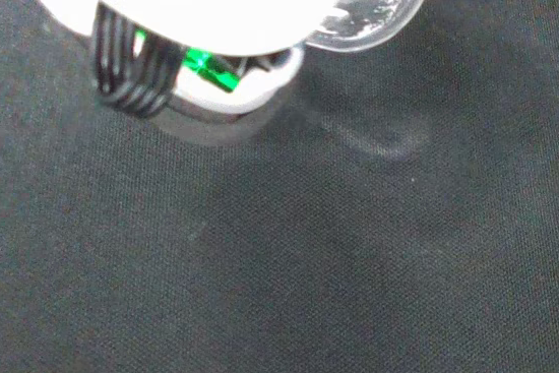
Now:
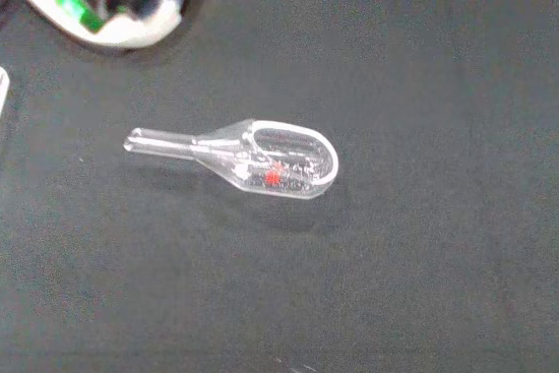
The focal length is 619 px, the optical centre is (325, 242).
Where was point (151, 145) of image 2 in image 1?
out of view
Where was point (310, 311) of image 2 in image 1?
[292, 304]
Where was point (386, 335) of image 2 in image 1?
[459, 360]
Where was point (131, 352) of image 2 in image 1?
out of view
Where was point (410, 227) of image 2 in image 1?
[504, 115]
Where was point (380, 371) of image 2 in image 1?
out of view
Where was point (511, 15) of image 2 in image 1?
out of view
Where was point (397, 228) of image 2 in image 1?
[479, 117]
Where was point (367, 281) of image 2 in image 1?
[416, 234]
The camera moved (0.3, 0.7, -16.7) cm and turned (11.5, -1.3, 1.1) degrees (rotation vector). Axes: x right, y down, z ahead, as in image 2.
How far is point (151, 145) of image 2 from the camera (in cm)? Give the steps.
Match in image 1: out of view, so can't triangulate
Depth: about 33.4 cm
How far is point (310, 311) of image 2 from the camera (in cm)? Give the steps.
Match in image 1: (292, 304)
Lens distortion: small
With the camera's turn undone = (292, 304) rotated by (-11.5, 1.3, -1.1) degrees = (308, 434)
Disparity in y = 434 - 311 = 123 px
Pixels from centre = 434 - 242 = 192 px
Depth = (focal length * move down - pixels from centre * move ahead) / disparity = (619 * 0.7 - 192 * (-16.7)) / 123 = (433.3 - (-3206.4)) / 123 = 3639.7 / 123 = 29.6 cm
